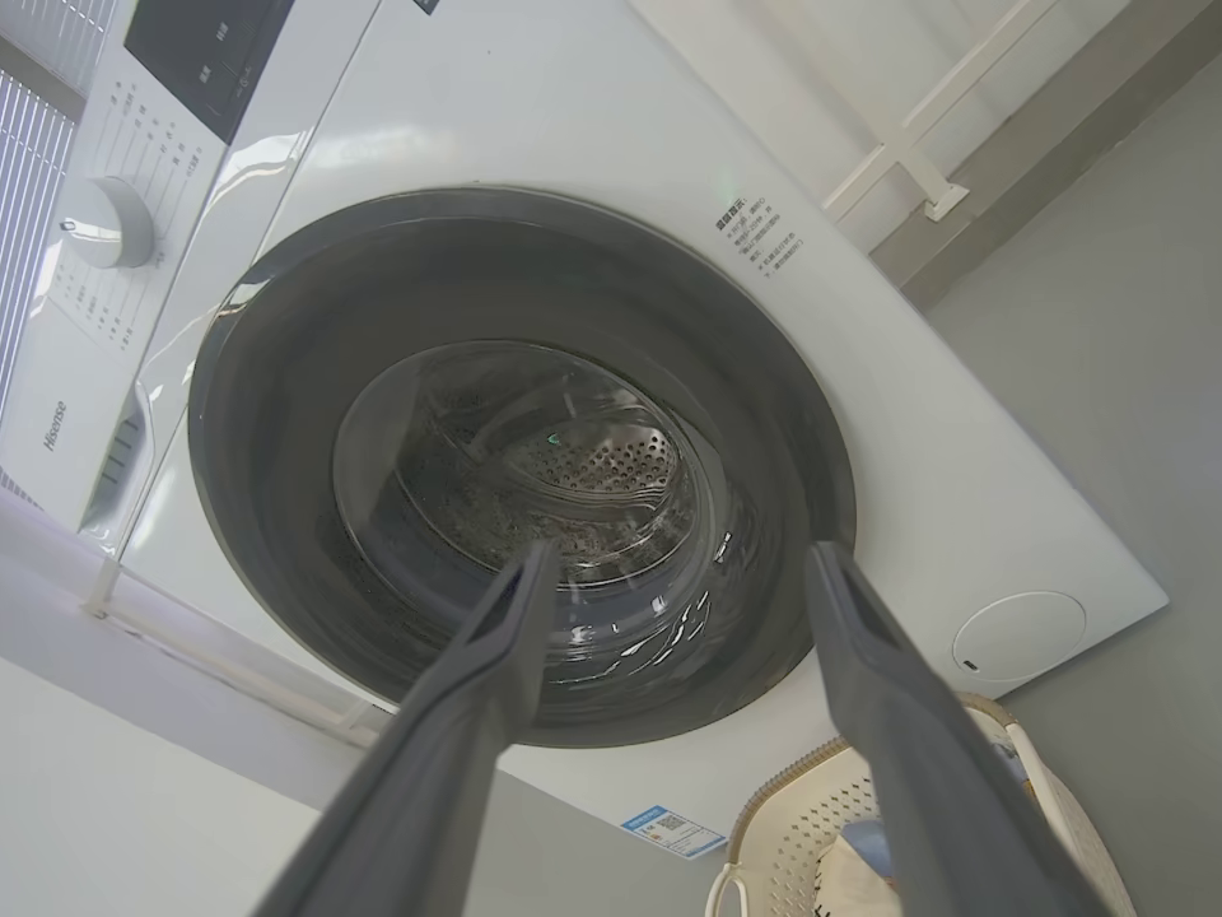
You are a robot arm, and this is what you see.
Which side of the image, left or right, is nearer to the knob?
left
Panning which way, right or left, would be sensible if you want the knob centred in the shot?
left
